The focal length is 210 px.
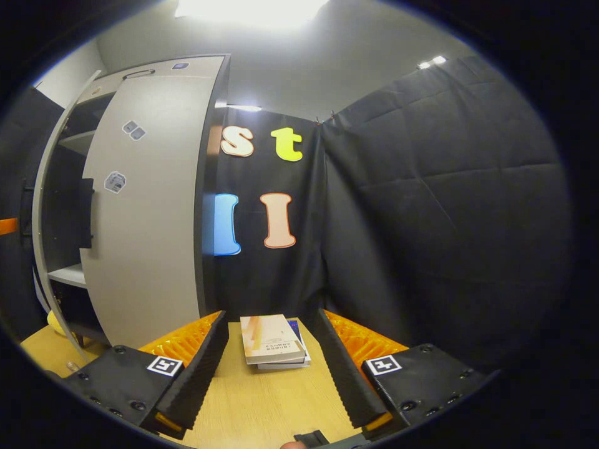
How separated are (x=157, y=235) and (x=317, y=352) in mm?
649

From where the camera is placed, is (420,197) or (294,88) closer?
(420,197)

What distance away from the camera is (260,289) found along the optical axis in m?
0.87

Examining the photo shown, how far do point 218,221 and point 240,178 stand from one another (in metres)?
0.28

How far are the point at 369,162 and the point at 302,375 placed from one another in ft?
3.20

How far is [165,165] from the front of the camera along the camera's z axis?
28.3cm

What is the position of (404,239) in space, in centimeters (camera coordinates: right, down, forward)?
(40.6, 6.3, 69.1)

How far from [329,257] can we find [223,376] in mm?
781

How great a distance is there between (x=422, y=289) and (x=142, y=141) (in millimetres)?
939

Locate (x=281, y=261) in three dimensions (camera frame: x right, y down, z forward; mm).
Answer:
(-86, 202, 937)

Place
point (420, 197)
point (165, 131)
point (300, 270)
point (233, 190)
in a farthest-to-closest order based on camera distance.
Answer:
1. point (300, 270)
2. point (233, 190)
3. point (420, 197)
4. point (165, 131)

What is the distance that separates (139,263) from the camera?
261mm

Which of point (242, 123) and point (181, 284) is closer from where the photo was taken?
point (181, 284)

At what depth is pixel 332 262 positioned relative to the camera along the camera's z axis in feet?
3.22

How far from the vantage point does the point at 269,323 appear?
63.0cm

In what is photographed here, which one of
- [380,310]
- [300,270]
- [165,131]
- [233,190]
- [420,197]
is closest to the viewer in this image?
[165,131]

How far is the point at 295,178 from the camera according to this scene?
1.04 m

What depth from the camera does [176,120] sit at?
0.28m

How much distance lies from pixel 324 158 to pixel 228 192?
0.62 meters

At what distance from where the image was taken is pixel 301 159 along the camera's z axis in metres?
1.08

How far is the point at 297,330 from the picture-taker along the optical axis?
645 mm

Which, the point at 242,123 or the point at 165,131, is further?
the point at 242,123

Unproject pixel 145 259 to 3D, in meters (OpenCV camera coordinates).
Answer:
(-0.269, 0.069, 0.268)
